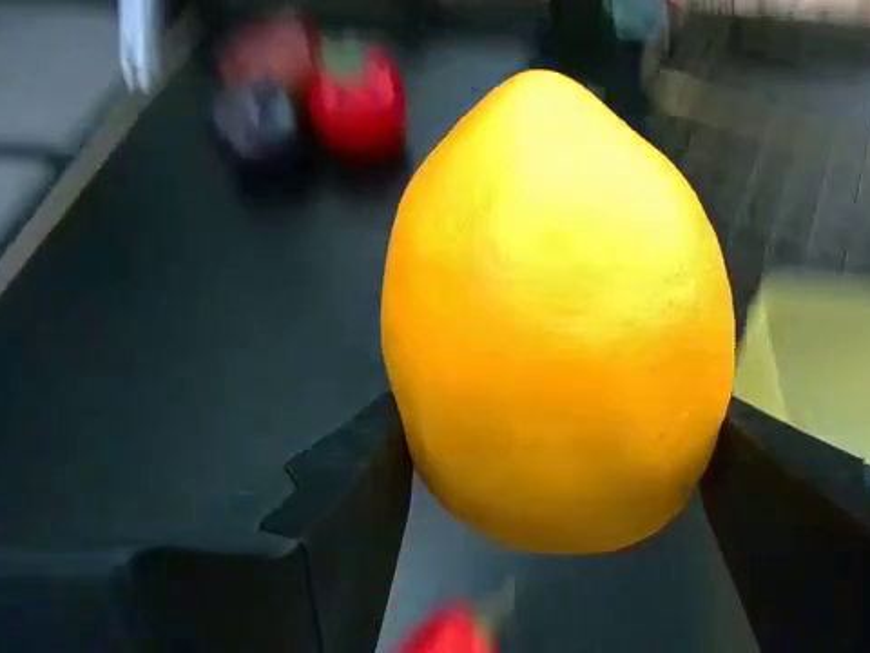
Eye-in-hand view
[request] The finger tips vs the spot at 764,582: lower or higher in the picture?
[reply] higher
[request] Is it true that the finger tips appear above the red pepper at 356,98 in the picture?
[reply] no
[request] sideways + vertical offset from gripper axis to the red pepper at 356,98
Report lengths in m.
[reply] 0.117 m to the left, then 0.056 m up
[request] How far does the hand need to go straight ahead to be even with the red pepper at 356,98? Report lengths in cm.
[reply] 32.8 cm
